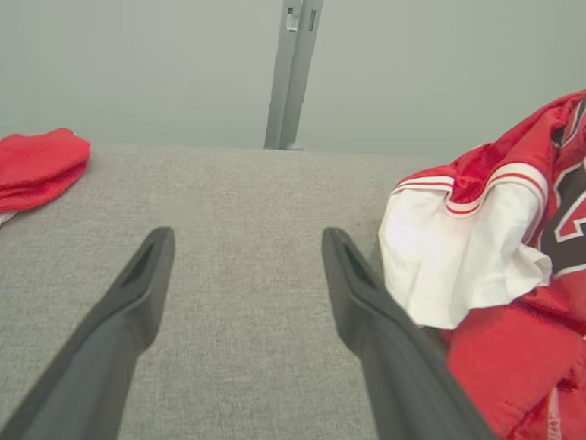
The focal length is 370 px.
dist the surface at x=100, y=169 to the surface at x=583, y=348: 40 cm
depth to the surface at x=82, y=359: 6 cm
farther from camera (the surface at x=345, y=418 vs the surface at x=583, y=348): The surface at x=583, y=348
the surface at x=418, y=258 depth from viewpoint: 26 cm
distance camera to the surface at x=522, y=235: 24 cm
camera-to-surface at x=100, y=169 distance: 35 cm
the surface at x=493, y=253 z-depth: 23 cm
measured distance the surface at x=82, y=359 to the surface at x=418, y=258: 23 cm
